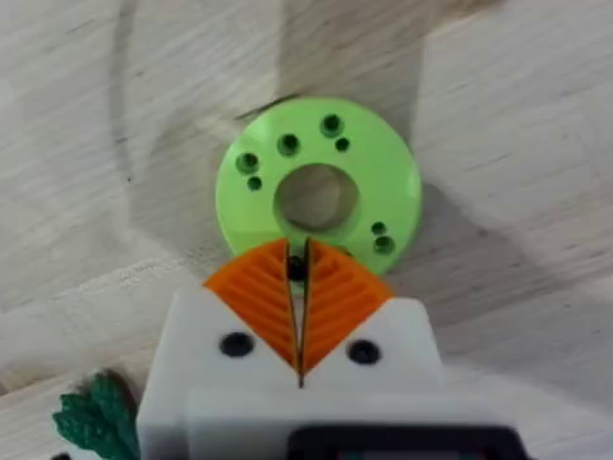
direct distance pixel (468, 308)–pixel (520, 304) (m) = 0.025
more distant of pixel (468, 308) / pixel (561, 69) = pixel (468, 308)
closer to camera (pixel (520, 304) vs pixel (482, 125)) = pixel (482, 125)
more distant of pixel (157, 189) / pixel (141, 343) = pixel (141, 343)
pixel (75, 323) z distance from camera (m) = 0.250
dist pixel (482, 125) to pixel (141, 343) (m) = 0.204
